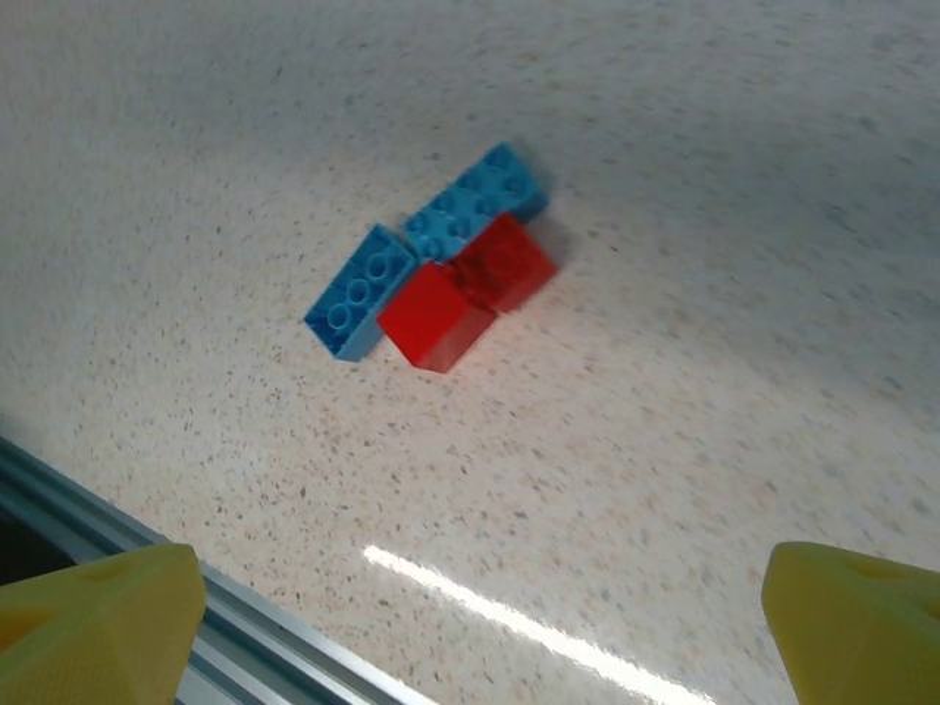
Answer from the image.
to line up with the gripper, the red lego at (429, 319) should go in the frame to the right.
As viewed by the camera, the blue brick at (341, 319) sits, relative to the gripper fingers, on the left.
